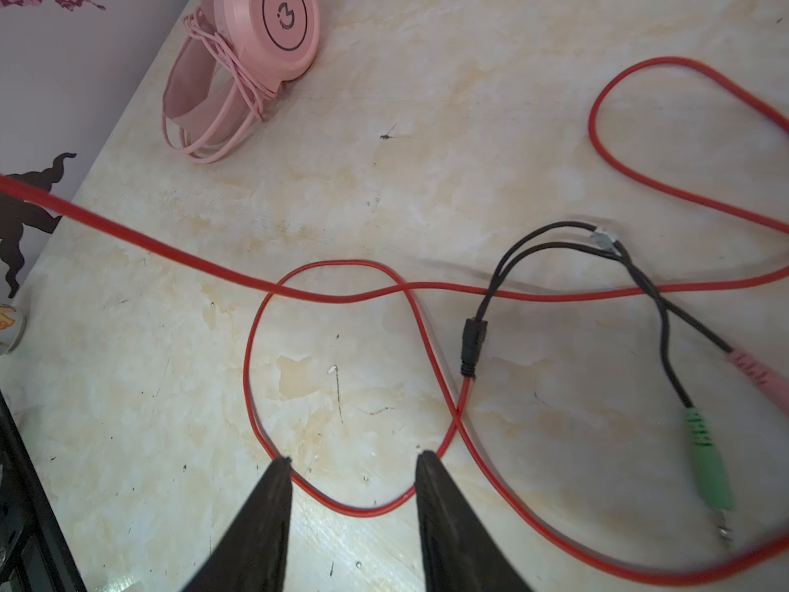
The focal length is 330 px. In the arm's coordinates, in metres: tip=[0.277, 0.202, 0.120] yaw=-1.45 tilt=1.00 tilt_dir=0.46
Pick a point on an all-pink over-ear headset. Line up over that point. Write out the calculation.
All-pink over-ear headset: at (258, 38)
Going straight down, the gripper lands at: (436, 460)
Offset right in the picture ≈ -0.105 m
Offset up in the picture ≈ 0.320 m
Picture right, in the arm's axes = (cos(yaw), sin(yaw)) = (cos(-1.45), sin(-1.45)) = (0.121, -0.993)
Picture up, in the arm's axes = (-sin(yaw), cos(yaw)) = (0.993, 0.121)
Move = offset right × picture right + offset up × picture up = -0.105 × (0.121, -0.993) + 0.320 × (0.993, 0.121) = (0.305, 0.143) m
Target = tip + move = (0.277, 0.202) + (0.305, 0.143) = (0.582, 0.345) m
Distance to move = √(0.305² + 0.143²) = 0.337 m
Lined up already (within 0.02 m)? 0.337 ≥ 0.02, so no
